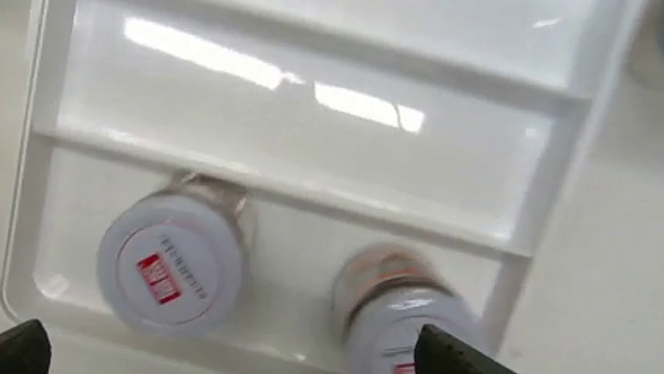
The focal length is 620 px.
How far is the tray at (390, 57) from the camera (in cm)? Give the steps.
Physical span ≈ 27.3 cm
Edges: (31, 89), (579, 158)
Span in pixels = √((579 - 31)² + (158 - 89)²) = 552 px
Depth = focal length · physical span / span in pixels = 620 · 27.3 / 552 = 30.7 cm
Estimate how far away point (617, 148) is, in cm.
32.9
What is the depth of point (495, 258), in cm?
34.4
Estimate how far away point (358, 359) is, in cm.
26.2
